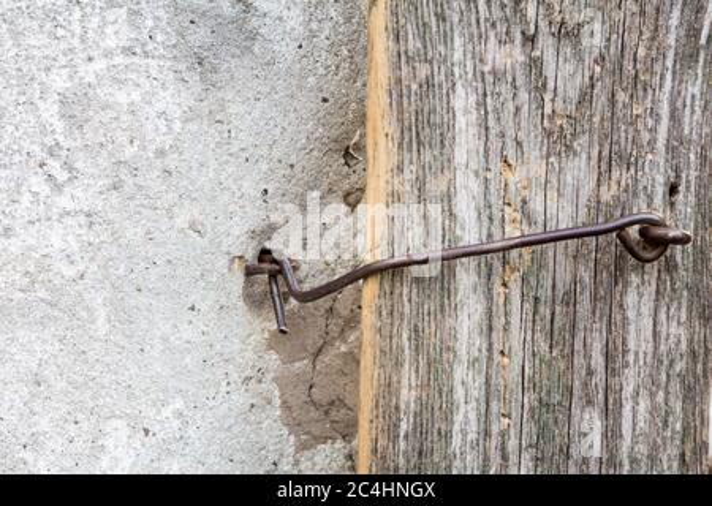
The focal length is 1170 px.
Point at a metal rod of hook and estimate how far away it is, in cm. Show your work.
Position in the image: (632, 244)
Opposite edges: (249, 275), (689, 234)
Apparent span = √((689 − 249)² + (275 − 234)²) = 442 px
Real span ≈ 18.0 cm
Depth = focal length × real span ÷ apparent span = 1170 × 18.0 ÷ 442 = 47.6 cm
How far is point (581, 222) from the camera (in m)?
0.477
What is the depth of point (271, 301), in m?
0.523
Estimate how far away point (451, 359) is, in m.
0.478
